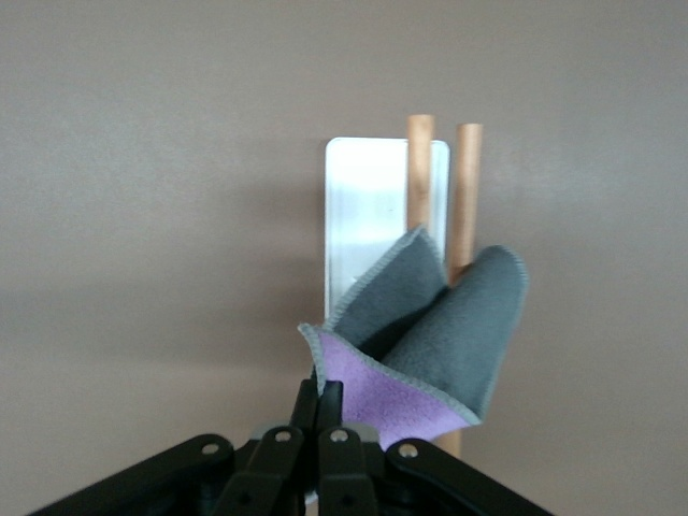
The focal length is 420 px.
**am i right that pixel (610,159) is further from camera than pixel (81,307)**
Yes.

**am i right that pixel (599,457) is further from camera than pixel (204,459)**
Yes.

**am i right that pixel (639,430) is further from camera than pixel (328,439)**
Yes.

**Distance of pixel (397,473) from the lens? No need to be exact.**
Approx. 11 cm.

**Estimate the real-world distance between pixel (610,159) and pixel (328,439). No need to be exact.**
Approx. 41 cm.

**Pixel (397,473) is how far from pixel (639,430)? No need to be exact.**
Approx. 50 cm.

